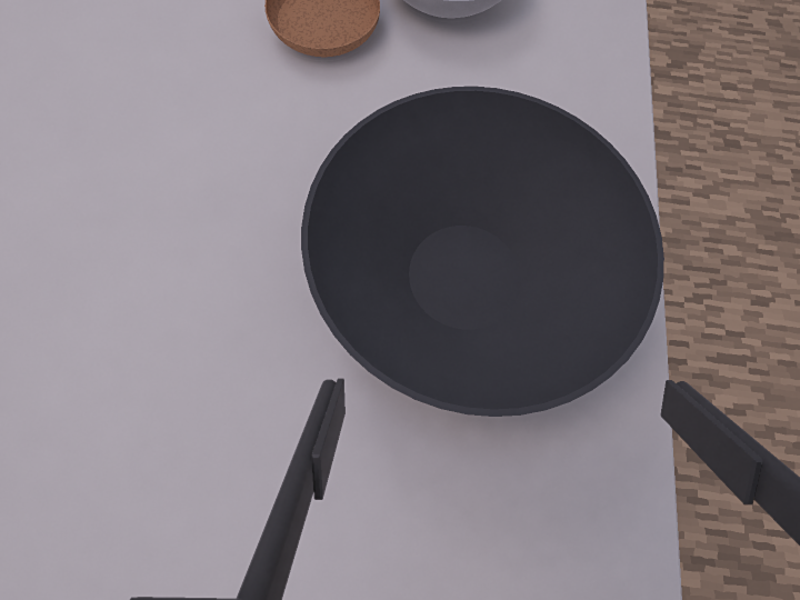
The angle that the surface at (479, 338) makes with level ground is 37°.
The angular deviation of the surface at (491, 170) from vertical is 48°.
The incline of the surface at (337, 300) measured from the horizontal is 55°.
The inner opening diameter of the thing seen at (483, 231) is 0.19 meters.
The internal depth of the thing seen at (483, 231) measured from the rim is 0.06 meters.
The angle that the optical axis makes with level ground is 70°.
